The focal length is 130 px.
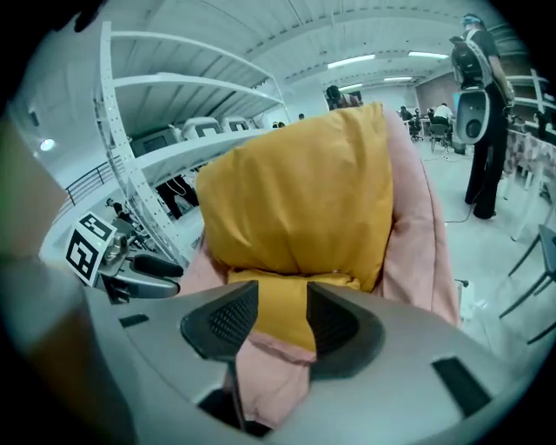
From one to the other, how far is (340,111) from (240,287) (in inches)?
11.74

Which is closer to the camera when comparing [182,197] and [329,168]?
[329,168]

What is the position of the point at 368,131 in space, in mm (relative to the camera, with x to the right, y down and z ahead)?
(139, -141, 165)

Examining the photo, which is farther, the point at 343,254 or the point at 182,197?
the point at 182,197

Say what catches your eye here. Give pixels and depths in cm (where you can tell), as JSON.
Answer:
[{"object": "standing person", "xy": [494, 149]}, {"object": "small cushion", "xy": [282, 304], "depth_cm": 23.9}]

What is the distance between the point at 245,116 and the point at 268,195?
201.5 centimetres

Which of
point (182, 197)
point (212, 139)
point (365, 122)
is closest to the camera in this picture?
point (365, 122)

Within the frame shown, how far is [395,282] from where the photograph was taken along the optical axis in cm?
15.5

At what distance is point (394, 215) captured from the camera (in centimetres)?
19.5

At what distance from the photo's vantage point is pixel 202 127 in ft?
2.356

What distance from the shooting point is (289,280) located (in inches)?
10.75

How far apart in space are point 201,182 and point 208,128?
754 millimetres

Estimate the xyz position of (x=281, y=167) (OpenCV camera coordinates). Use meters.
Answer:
(-0.001, -0.090, 0.219)

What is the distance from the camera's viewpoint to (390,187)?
179 mm

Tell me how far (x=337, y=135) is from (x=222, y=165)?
0.854 feet

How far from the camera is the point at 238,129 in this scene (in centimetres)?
102.0

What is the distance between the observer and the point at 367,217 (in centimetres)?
18.1

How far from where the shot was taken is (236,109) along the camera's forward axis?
1188mm
